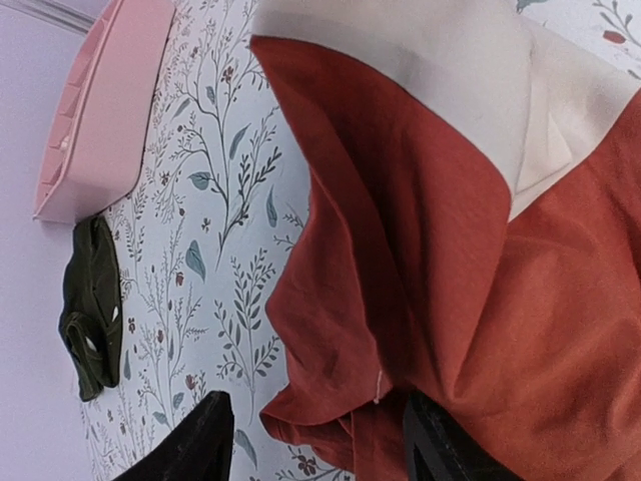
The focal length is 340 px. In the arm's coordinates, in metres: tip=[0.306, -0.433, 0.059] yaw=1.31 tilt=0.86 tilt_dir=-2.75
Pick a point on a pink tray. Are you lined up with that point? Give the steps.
Pink tray: pixel (92, 160)
Where the gripper would land if lowered vertically: (360, 390)
Gap right in the image ≈ -0.254 m
Gap up in the image ≈ 0.155 m
Image right, in the arm's axes = (cos(yaw), sin(yaw)) = (cos(1.31), sin(1.31)) = (0.258, 0.966)
Image up, in the arm's axes = (-sin(yaw), cos(yaw)) = (-0.966, 0.258)
Move = gap right × image right + gap up × image up = -0.254 × (0.258, 0.966) + 0.155 × (-0.966, 0.258) = (-0.215, -0.205) m
Goal = tip + move = (0.306, -0.433) + (-0.215, -0.205) = (0.091, -0.638) m
Distance to move = √((-0.215)² + (-0.205)²) = 0.297 m
Lined up (within 0.02 m)? 0.297 ≥ 0.02, so no
